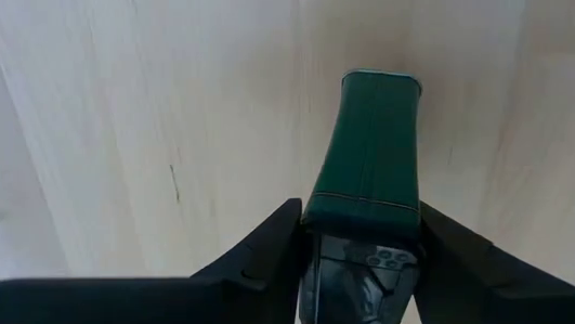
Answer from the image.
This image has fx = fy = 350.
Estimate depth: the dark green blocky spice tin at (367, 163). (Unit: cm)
9.1 cm or so.
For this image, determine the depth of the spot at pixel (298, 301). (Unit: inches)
3.5 in or so.
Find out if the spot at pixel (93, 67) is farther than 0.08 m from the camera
yes
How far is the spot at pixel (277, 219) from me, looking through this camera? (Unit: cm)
That's 8.8 cm.
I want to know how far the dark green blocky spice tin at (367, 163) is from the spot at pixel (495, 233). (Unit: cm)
Around 13.1 cm, point to point.
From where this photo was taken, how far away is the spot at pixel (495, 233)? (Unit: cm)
The spot at pixel (495, 233) sits about 18.0 cm away.
